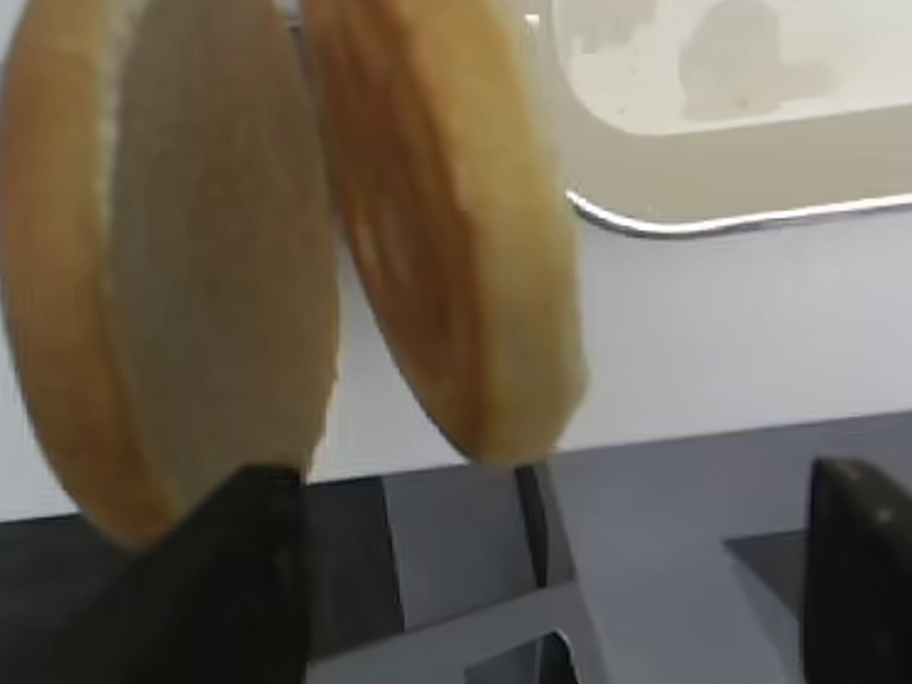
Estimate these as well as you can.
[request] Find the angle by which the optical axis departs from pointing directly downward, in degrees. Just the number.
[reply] 30
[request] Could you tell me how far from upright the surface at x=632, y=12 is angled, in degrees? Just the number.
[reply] 89
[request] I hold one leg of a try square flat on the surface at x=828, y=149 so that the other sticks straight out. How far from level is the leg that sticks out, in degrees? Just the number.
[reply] 18
